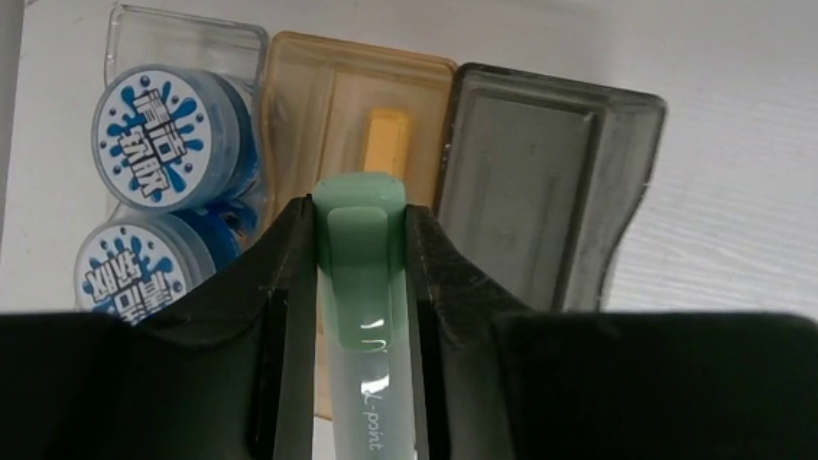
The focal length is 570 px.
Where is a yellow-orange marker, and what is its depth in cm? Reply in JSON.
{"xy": [389, 123], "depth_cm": 27.9}
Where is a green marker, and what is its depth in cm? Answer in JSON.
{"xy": [360, 209], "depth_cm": 13.6}
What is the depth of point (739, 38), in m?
0.259
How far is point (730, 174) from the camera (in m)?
0.264
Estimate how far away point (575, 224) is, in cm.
27.8
